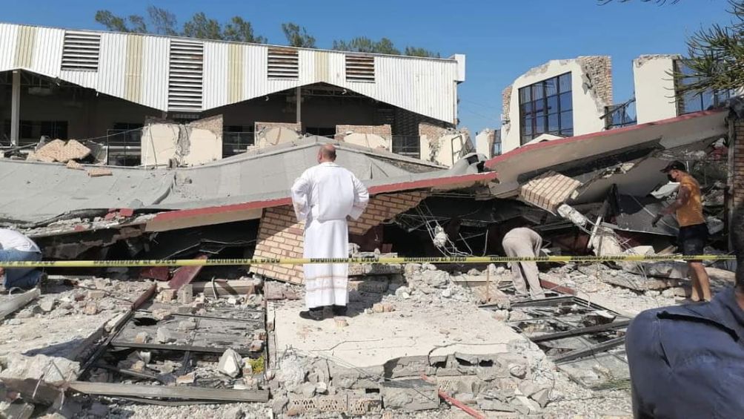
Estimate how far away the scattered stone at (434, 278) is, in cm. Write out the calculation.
Edge pixels: (421, 276), (449, 276)
Physical size: about 35.4 cm
Size in pixels = 449 - 421 = 28 px
Focal length: about 490 px
Depth = focal length * physical size / size in pixels = 490 * 35.4 / 28 = 619.5 cm
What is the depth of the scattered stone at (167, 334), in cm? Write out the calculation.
Edge pixels: (154, 338), (177, 337)
Physical size: about 20.0 cm
Size in pixels = sqrt((177 - 154)^2 + (338 - 337)^2) = 23 px
Depth = focal length * physical size / size in pixels = 490 * 20.0 / 23 = 426.1 cm
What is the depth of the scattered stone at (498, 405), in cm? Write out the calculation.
Edge pixels: (477, 404), (514, 407)
Physical size: about 25.8 cm
Size in pixels = sqrt((514 - 477)^2 + (407 - 404)^2) = 37 px
Depth = focal length * physical size / size in pixels = 490 * 25.8 / 37 = 341.7 cm
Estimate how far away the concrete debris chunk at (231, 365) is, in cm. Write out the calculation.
Edge pixels: (230, 348), (230, 377)
Physical size: about 21.7 cm
Size in pixels = 377 - 348 = 29 px
Depth = focal length * physical size / size in pixels = 490 * 21.7 / 29 = 366.7 cm
